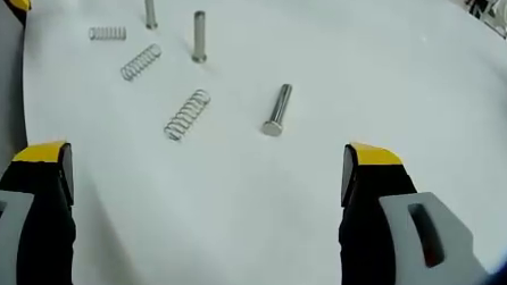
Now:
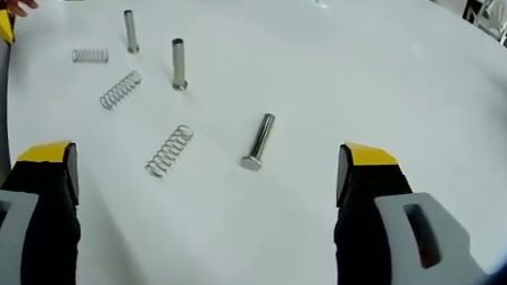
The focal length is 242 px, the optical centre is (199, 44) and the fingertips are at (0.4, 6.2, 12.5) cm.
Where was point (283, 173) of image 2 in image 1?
[302, 141]
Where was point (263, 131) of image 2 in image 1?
[282, 98]
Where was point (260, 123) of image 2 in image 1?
[278, 92]
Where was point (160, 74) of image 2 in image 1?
[180, 48]
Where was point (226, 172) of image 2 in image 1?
[245, 136]
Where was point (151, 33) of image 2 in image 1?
[168, 12]
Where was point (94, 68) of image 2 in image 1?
[112, 45]
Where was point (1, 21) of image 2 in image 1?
out of view
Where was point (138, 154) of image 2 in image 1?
[157, 121]
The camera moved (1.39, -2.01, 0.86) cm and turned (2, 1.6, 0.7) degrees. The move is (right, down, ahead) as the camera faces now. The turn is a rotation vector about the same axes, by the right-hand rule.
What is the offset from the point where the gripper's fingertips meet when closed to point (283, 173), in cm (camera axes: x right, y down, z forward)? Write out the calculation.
Same point in image 1: (302, 141)
Lens distortion: too large to triangulate
Depth ≈ 17.3 cm
Right of the camera ≈ 7.1 cm
Down from the camera ≈ 10.9 cm
From the fingertips = (right, down, depth) - fingertips = (7.1, 10.9, 17.3) - (0.4, 6.2, 12.5) = (6.7, 4.7, 4.8) cm
Between the fingers? no
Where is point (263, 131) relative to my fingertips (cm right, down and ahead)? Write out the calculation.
Same point in image 1: (282, 98)
Lens distortion: too large to triangulate
Depth ≈ 20.4 cm
Right of the camera ≈ 5.8 cm
Down from the camera ≈ 7.9 cm
From the fingertips = (right, down, depth) - fingertips = (5.8, 7.9, 20.4) - (0.4, 6.2, 12.5) = (5.4, 1.7, 7.9) cm
Between the fingers? no
